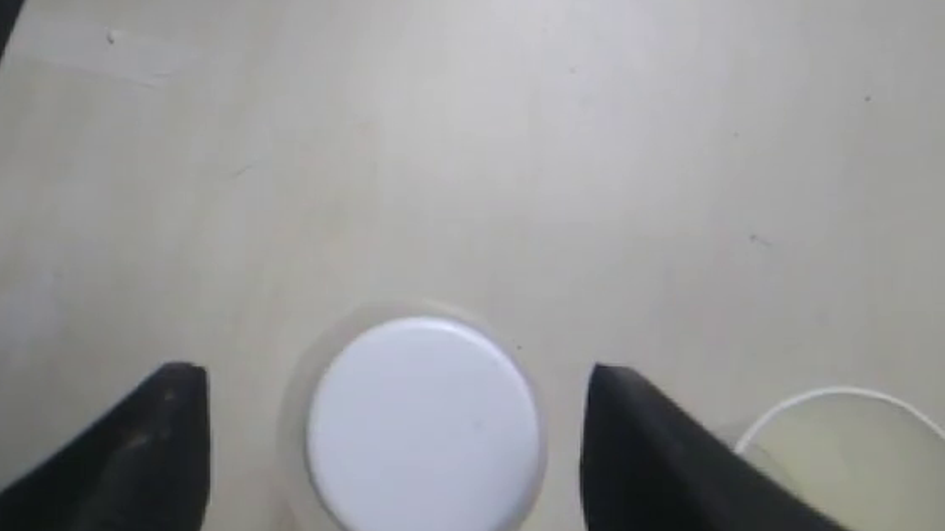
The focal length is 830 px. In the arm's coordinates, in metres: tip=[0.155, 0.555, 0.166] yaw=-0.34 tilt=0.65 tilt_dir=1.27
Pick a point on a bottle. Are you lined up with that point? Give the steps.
Bottle: at (426, 434)
Spot straight below the gripper: (401, 426)
Offset right in the picture ≈ 0.004 m
Offset up in the picture ≈ -0.001 m
Picture right, in the arm's axes = (cos(yaw), sin(yaw)) = (cos(-0.34), sin(-0.34)) = (0.943, -0.333)
Picture up, in the arm's axes = (-sin(yaw), cos(yaw)) = (0.333, 0.943)
Move = offset right × picture right + offset up × picture up = 0.004 × (0.943, -0.333) + (-0.001) × (0.333, 0.943) = (0.003, -0.002) m
Target = tip + move = (0.155, 0.555) + (0.003, -0.002) = (0.158, 0.553) m
Length of the move = √(0.003² + (-0.002)²) = 0.004 m
Lined up (within 0.02 m)? 0.004 < 0.02, so yes
